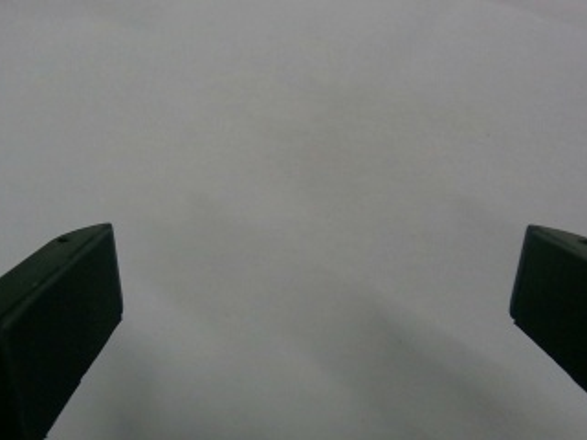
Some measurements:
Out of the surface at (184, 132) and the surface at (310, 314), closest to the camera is the surface at (310, 314).
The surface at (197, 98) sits 18.5 centimeters from the camera.
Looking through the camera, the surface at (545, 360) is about 13.2 centimeters away.
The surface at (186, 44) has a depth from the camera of 20.0 centimeters.
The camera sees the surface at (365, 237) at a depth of 15.3 centimeters.
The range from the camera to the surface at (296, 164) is 16.7 centimeters.
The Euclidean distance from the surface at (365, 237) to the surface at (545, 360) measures 7.0 centimeters.
